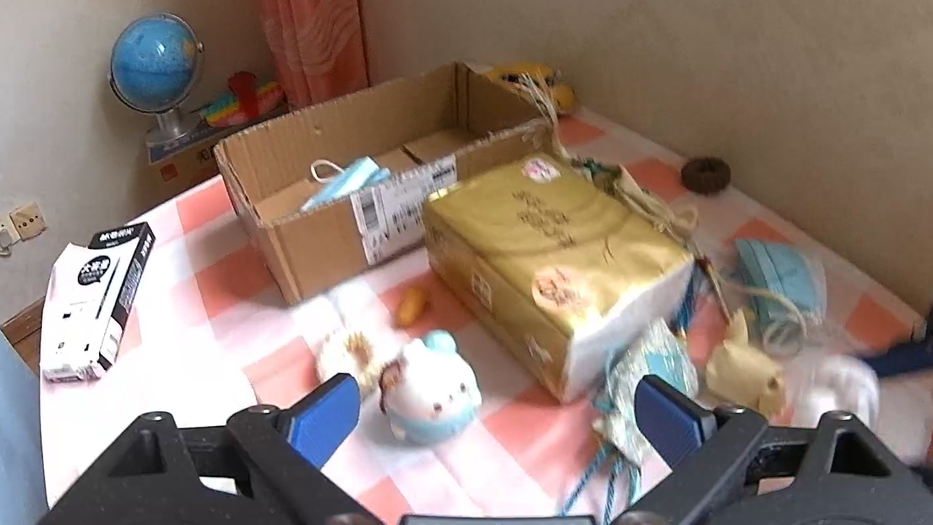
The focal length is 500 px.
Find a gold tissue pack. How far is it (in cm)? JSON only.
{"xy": [549, 259], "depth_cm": 24.9}
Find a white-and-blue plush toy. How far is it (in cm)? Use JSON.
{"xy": [430, 397], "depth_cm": 21.5}
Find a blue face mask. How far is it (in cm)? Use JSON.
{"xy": [777, 268], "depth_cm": 27.7}
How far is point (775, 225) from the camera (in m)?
0.36
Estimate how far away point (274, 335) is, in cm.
29.2
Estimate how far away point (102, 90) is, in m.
0.83
